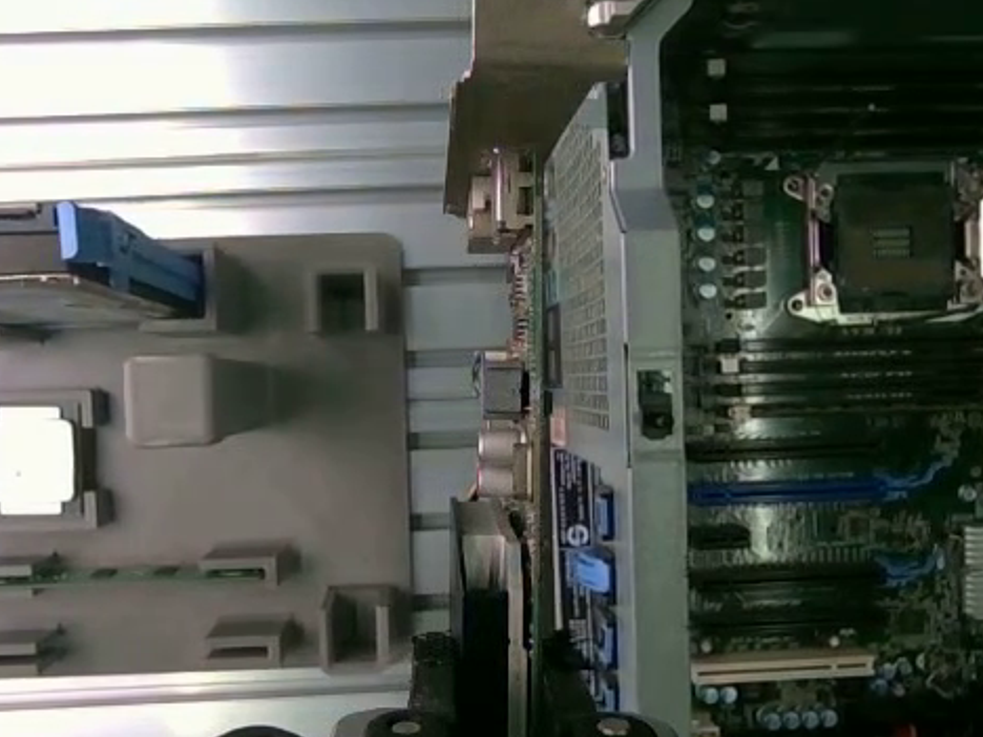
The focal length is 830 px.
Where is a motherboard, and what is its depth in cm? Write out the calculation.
Pixel: (906, 223)
Endpoints: (896, 50), (914, 697)
Apparent size = √((914 − 896)² + (697 − 50)²) = 647 px
Physical size ≈ 30.7 cm
Depth = focal length × physical size / apparent size = 830 × 30.7 / 647 = 39.4 cm
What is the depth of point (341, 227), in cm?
40.3
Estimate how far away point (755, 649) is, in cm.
39.2
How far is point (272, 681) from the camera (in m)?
0.407
